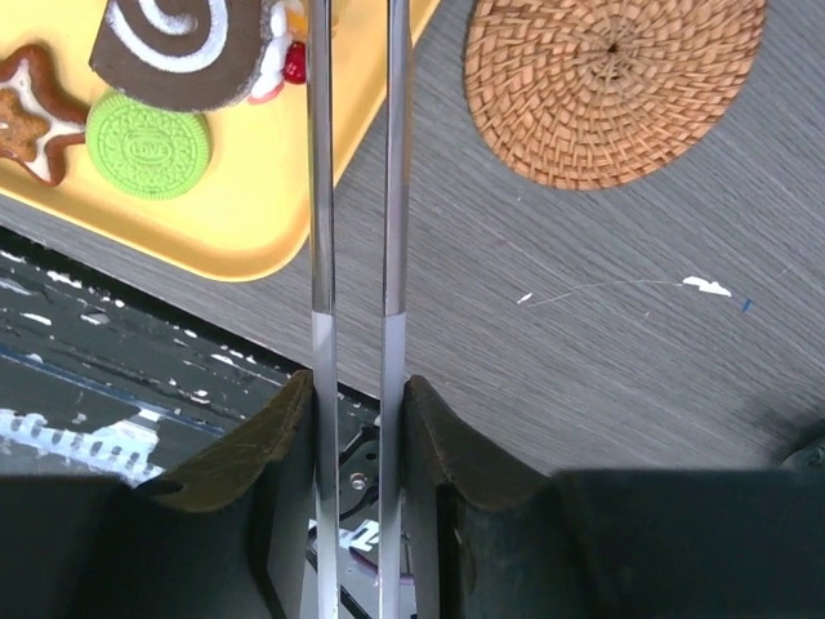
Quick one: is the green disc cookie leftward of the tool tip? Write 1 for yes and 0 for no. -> 1
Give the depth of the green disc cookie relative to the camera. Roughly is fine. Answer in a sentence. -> That's 21 cm.
